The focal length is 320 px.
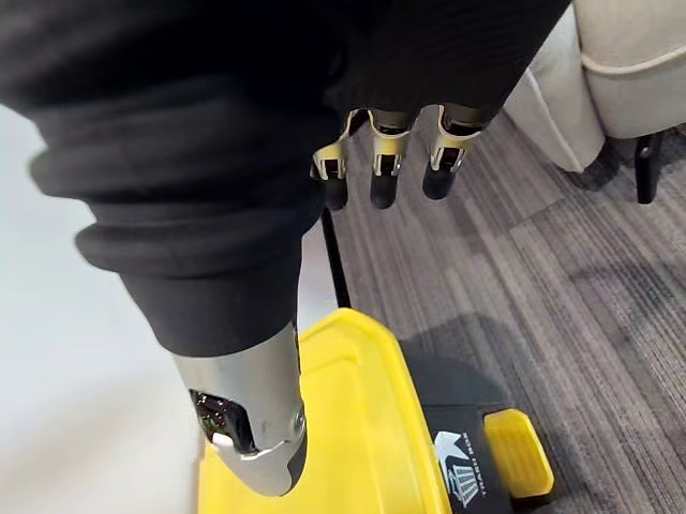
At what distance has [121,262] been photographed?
0.197 ft

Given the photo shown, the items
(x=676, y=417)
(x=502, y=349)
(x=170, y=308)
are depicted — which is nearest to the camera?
(x=170, y=308)

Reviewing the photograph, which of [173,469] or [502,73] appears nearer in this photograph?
[502,73]

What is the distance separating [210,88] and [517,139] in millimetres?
823

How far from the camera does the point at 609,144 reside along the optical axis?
22.81 inches

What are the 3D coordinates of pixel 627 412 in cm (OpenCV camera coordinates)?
(41.0, 20.2, 44.9)

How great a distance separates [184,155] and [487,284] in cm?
68.1

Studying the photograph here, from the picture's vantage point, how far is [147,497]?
410 millimetres

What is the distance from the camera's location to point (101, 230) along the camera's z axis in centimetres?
6.0

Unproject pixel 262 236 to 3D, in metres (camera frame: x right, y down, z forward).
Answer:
(-0.014, -0.006, 0.060)

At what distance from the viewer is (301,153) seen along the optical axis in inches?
2.43

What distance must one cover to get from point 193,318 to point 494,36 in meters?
0.087

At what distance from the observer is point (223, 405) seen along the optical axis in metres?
0.077

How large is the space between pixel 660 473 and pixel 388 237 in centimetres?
65.0

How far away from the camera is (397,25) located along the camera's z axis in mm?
63

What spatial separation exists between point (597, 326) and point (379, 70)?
60.8 centimetres

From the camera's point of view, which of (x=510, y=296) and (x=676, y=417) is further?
(x=510, y=296)

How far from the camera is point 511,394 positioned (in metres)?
0.550

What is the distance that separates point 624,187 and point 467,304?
0.324 metres

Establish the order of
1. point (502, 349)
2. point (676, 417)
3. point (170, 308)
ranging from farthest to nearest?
point (502, 349), point (676, 417), point (170, 308)

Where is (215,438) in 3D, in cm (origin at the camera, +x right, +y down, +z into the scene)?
(-3.1, 4.4, 8.4)

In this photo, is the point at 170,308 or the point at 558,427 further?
the point at 558,427

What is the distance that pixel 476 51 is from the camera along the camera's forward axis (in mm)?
73
